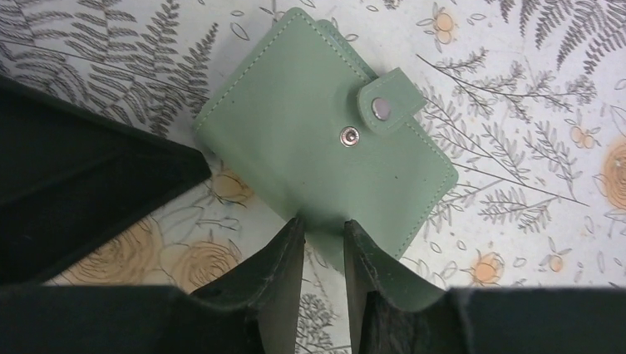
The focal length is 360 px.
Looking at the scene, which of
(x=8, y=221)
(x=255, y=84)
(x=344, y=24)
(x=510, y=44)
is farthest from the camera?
(x=510, y=44)

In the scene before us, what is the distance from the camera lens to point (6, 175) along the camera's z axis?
0.101 metres

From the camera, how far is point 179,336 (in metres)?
0.036

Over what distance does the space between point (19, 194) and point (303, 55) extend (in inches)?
4.03

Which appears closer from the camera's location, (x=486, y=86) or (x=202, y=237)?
(x=202, y=237)

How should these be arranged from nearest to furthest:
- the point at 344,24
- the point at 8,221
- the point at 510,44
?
the point at 8,221 < the point at 344,24 < the point at 510,44

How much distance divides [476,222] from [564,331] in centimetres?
17.2

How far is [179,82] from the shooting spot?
15.6 cm

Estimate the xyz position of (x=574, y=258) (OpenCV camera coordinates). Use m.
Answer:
(0.153, 0.048, 0.203)

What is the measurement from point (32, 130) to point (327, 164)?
9.6cm

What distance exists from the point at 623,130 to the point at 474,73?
11.3cm

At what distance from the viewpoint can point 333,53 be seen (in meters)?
0.146

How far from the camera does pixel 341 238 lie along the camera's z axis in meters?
0.150

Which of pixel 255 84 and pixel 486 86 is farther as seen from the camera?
pixel 486 86

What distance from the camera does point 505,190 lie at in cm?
19.3

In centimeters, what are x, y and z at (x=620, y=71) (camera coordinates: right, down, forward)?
(19.2, -6.6, 21.7)

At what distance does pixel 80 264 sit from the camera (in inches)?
5.70

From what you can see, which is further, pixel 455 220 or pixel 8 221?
pixel 455 220

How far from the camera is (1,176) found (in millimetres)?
100

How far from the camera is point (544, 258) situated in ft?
0.650

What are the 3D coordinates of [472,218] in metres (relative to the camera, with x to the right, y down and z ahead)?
(0.085, 0.022, 0.188)

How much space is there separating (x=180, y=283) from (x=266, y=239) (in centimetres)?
4.0

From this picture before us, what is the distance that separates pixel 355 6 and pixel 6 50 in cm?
14.6
